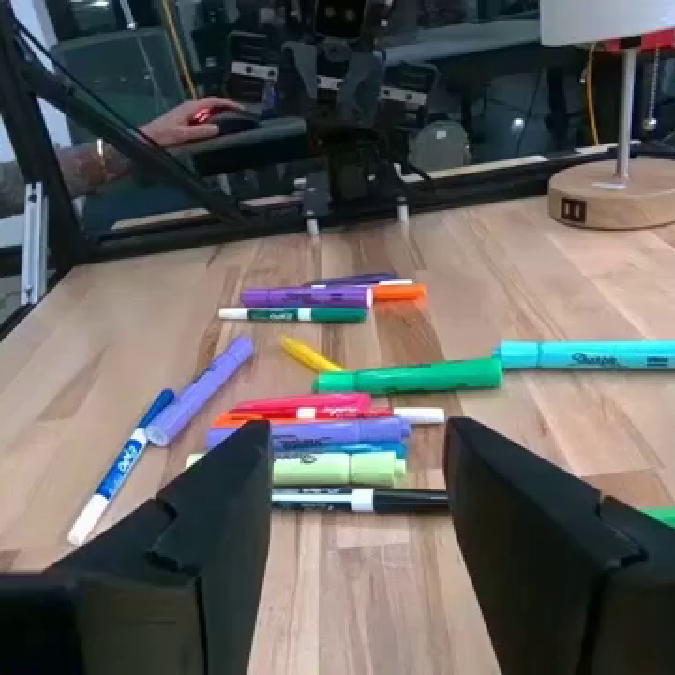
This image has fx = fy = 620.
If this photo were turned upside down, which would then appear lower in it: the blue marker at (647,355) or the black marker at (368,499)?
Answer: The blue marker
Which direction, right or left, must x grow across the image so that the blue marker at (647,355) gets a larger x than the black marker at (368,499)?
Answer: Right
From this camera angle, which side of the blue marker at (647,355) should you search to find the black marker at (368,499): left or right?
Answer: Left
